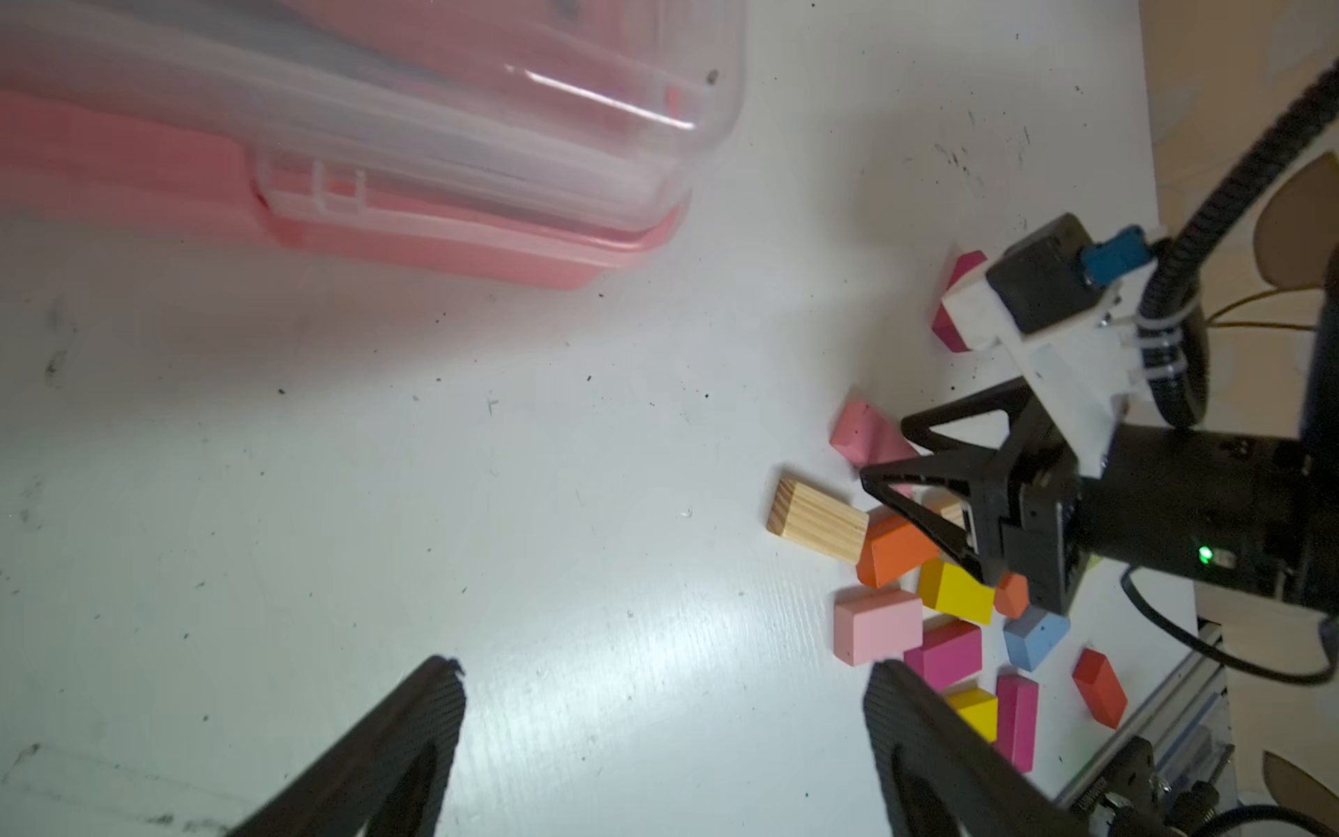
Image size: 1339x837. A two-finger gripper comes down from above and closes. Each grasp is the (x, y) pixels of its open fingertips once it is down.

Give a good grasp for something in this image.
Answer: [[801, 566], [826, 477]]

